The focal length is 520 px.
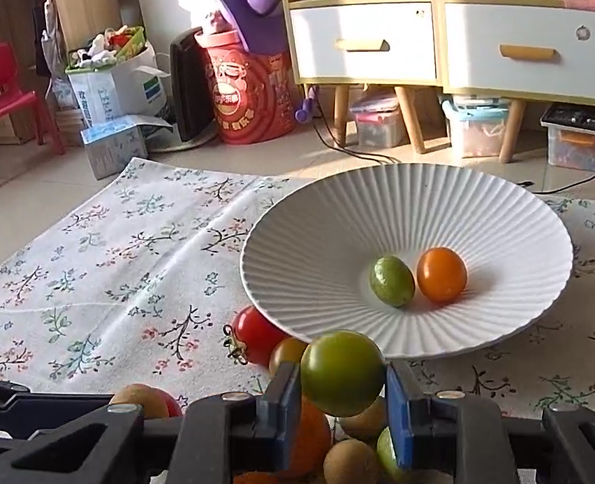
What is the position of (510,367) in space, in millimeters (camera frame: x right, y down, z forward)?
(115, 68, 261)

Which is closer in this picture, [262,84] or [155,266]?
[155,266]

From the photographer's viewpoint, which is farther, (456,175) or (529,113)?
(529,113)

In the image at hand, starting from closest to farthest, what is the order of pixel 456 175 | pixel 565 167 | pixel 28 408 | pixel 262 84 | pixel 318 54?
pixel 28 408 → pixel 456 175 → pixel 565 167 → pixel 318 54 → pixel 262 84

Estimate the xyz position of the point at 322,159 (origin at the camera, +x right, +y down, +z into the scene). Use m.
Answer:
(0.063, -0.210, 1.313)

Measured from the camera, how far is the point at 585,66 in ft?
3.009

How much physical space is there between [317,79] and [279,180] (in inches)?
32.58

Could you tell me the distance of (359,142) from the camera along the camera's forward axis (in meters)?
1.356

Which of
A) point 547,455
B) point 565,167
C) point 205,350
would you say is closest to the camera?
point 547,455

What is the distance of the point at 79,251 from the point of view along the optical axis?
457mm

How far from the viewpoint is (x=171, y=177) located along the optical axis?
56.3 cm

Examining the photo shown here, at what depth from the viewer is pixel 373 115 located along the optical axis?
127.0 centimetres

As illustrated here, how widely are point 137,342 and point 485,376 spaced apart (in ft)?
0.731

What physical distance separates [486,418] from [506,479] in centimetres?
1.9

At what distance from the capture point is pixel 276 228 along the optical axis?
35.7cm

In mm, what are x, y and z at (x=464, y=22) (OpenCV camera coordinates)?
(345, -469, 993)

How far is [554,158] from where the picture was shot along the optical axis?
3.597 ft

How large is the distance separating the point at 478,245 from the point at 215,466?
30.2cm

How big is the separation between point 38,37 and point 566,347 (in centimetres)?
188.0

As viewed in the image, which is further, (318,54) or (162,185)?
(318,54)

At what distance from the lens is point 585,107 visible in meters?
1.016

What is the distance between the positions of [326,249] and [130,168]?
0.330 metres

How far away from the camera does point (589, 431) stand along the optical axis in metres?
0.075
